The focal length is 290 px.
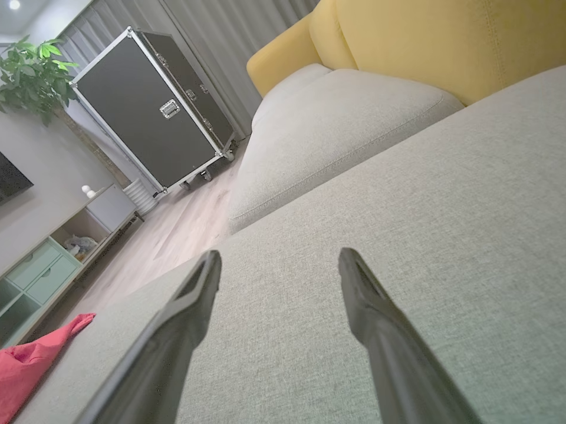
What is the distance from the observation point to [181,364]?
0.229ft

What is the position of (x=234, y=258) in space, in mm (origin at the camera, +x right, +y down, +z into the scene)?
(-64, 63, 384)

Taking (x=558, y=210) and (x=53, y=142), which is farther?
(x=53, y=142)

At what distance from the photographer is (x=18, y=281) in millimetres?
1761

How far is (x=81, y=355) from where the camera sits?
409 millimetres

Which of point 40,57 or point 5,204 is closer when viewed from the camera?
point 5,204

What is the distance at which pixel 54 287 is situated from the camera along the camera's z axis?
1.94m

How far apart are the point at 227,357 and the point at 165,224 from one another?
2395 millimetres

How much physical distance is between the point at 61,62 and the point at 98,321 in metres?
3.50

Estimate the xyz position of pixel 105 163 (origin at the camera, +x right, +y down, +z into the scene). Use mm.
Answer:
(-1946, -534, 3175)

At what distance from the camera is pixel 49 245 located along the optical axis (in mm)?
2051

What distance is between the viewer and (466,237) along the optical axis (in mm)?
216

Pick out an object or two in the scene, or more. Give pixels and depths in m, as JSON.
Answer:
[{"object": "garment", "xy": [10, 370], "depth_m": 0.391}, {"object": "black wheeled case", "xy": [157, 112], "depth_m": 2.528}]

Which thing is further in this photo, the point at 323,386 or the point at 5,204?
the point at 5,204

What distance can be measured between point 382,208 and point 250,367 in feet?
0.63

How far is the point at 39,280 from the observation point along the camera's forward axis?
1872 mm

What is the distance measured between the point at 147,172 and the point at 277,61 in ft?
5.11

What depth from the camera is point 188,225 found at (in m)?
2.06
